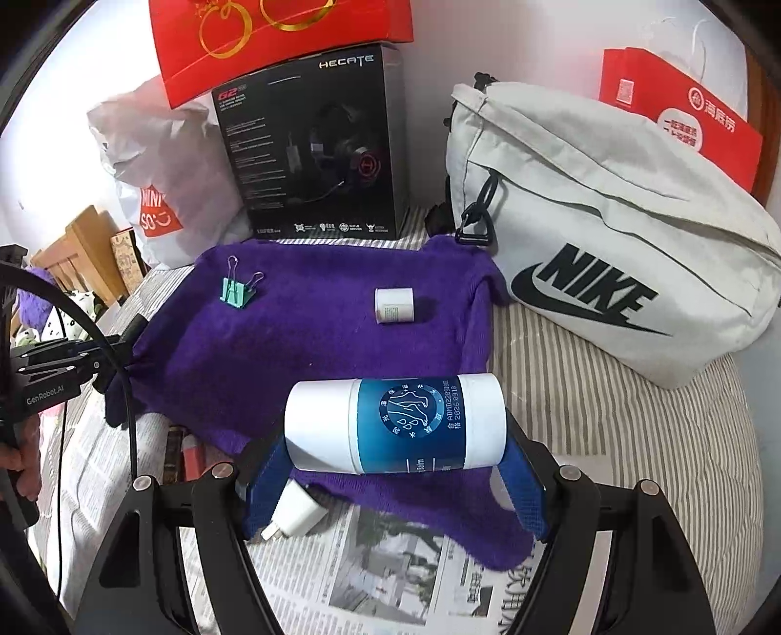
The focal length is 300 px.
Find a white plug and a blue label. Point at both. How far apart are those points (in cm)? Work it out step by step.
White plug: pixel (297, 512), depth ≈ 14.5 cm
Blue label: pixel (410, 422), depth ≈ 9.1 cm
Offset across the image ≈ 9.9 cm
Depth offset = 14.5 - 9.1 = 5.4 cm
Straight-line distance = √(offset across the image² + depth offset²) = √(9.9² + 5.4²) = 11.3 cm
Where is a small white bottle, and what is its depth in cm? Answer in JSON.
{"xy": [351, 426], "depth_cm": 9.1}
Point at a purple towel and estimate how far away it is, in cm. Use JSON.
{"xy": [220, 369], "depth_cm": 24.1}
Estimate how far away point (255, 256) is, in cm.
31.2
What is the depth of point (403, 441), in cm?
8.9
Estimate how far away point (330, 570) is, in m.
0.140
